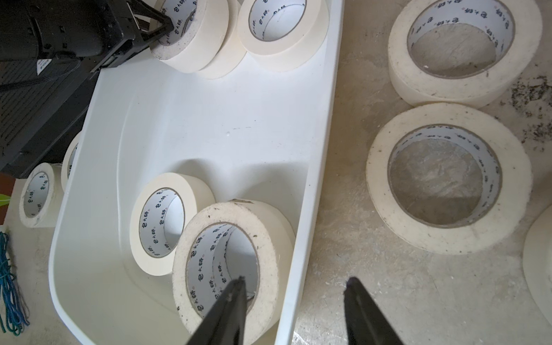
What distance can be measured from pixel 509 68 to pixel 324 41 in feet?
0.624

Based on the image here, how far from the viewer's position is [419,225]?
0.187 m

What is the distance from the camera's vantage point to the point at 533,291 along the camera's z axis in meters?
0.170

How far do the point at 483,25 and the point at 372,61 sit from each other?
0.105 m

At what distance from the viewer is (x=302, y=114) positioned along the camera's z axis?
0.945 feet

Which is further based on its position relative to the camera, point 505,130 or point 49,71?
point 49,71

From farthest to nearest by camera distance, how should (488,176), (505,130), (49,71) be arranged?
(49,71)
(488,176)
(505,130)

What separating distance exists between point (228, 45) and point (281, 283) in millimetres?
283

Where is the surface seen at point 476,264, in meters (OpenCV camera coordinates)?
(0.172, 0.073, 0.195)

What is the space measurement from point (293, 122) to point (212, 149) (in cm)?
12.7

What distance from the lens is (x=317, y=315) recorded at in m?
0.249

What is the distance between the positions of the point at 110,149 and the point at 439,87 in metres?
0.410

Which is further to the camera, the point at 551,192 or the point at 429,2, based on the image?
the point at 429,2

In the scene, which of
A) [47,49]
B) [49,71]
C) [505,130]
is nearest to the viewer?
[505,130]

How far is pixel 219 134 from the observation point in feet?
1.122

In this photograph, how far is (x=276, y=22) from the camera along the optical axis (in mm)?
330

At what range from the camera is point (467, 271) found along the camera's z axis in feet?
0.648

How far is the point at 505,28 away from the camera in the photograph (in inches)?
7.33

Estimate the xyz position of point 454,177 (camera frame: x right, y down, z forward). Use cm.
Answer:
(16.7, 0.4, 21.1)

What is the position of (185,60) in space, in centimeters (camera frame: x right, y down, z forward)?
(-11.9, -13.9, 31.5)

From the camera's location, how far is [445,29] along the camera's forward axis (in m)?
0.230

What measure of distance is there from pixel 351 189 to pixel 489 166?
0.118m

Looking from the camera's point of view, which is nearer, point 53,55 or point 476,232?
point 476,232
